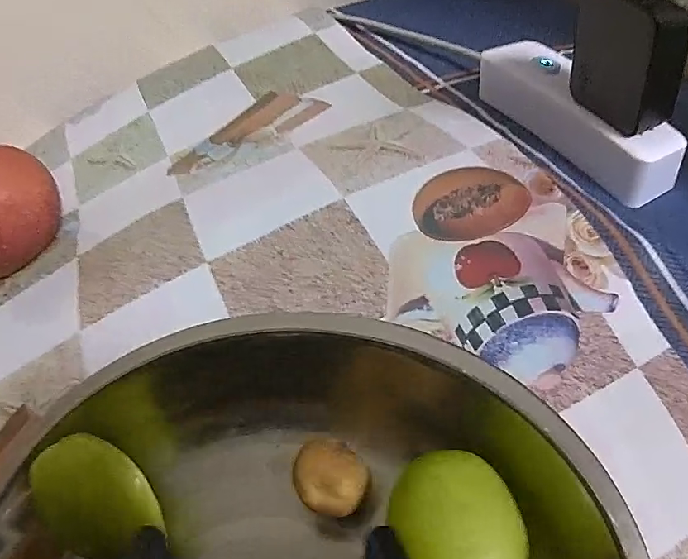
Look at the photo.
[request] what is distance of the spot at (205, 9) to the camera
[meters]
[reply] 0.363 m.
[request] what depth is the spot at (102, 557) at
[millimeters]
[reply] 138 mm.
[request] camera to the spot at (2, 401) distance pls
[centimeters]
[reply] 19.5 cm.
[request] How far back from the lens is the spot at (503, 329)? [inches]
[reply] 7.1 in.
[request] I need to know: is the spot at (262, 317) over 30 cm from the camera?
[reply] No.
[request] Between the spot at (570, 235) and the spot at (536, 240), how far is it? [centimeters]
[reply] 1.6 cm.
